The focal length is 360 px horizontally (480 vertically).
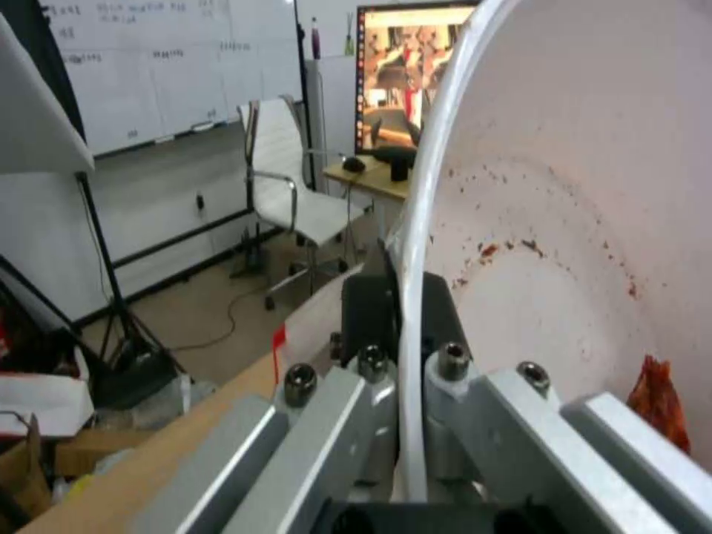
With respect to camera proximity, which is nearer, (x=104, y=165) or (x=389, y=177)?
(x=389, y=177)

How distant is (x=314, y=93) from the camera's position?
3.13 m

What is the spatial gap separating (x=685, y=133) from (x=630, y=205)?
0.04 meters

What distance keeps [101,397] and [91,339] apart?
77.6cm

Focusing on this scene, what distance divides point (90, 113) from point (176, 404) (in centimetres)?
135.2

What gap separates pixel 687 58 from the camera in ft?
0.54

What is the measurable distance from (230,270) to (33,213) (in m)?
1.20

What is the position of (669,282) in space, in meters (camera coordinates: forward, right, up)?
(0.199, 0.176, -0.006)

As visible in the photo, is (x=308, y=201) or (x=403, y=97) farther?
(x=308, y=201)

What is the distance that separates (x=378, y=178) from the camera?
4.737ft

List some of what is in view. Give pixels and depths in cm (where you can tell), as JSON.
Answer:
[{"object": "red scrap", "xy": [661, 403], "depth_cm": 18.1}, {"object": "chair", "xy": [297, 192]}]

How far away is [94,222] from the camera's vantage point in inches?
61.99

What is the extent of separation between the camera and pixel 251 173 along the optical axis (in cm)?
210.4

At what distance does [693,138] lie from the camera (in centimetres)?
17.8

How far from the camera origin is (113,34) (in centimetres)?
201.7

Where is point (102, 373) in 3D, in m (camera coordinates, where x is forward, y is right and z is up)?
(1.802, -1.282, -0.401)

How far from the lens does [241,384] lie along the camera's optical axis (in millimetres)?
623

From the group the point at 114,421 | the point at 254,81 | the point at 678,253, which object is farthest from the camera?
the point at 254,81
